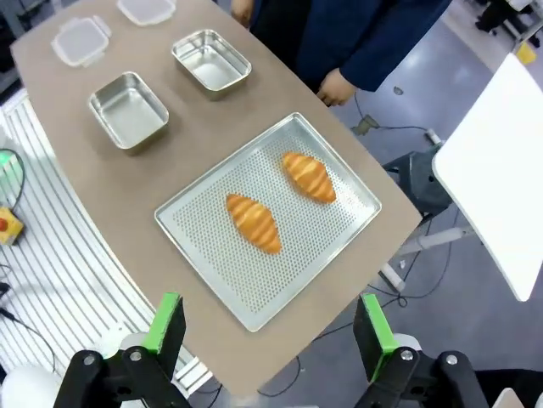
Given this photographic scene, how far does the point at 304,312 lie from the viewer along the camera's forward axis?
0.595 meters

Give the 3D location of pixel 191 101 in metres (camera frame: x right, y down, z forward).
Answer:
(-0.188, -0.250, 0.668)

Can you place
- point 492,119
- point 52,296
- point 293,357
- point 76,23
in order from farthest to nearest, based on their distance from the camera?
point 492,119 → point 76,23 → point 52,296 → point 293,357

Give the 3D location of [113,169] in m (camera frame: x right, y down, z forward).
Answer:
(-0.339, -0.085, 0.593)

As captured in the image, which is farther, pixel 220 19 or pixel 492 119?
pixel 492 119

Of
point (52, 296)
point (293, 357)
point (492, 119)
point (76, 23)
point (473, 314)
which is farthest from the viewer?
point (473, 314)

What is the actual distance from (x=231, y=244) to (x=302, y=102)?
38.9 cm

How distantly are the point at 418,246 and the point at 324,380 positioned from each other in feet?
2.747

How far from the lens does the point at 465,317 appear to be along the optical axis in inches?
65.23

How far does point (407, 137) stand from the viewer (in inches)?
74.95

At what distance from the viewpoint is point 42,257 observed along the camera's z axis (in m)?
0.628

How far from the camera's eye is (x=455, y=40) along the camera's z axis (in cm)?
241.2

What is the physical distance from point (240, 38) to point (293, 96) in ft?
0.758

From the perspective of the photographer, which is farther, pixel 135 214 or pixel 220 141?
pixel 220 141

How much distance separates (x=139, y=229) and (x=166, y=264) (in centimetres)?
9.1

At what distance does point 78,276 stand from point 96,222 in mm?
200

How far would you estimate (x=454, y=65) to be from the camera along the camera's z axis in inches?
89.13

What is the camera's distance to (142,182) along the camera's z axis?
599 millimetres

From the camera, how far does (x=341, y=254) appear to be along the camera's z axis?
2.101 ft

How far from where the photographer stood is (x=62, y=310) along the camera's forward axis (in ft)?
1.993

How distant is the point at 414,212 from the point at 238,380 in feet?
1.837

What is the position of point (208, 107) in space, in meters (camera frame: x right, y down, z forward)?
(-0.147, -0.235, 0.673)

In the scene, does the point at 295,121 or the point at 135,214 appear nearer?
the point at 135,214
